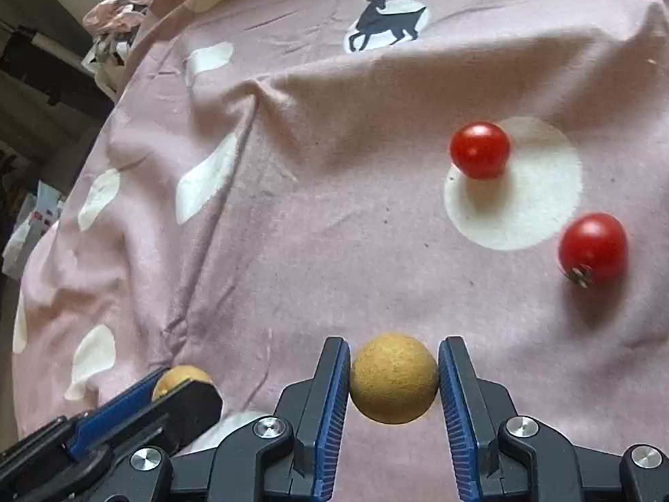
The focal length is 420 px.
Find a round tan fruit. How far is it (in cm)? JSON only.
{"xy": [394, 377], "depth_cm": 10.9}
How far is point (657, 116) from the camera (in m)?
0.166
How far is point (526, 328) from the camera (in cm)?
16.3
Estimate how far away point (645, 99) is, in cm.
17.0
